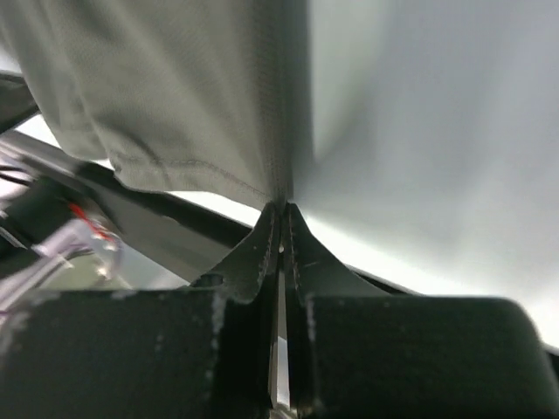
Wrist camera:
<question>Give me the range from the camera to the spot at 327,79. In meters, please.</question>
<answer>around 0.111 m</answer>
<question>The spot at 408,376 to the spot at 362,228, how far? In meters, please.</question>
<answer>around 0.119 m</answer>
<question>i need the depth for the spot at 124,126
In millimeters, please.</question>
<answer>around 209 mm</answer>
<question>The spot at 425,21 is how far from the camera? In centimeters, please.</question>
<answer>around 8.4 cm</answer>
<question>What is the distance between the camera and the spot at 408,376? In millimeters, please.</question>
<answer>around 29 mm</answer>
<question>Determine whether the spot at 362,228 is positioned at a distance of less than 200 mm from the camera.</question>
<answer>yes</answer>
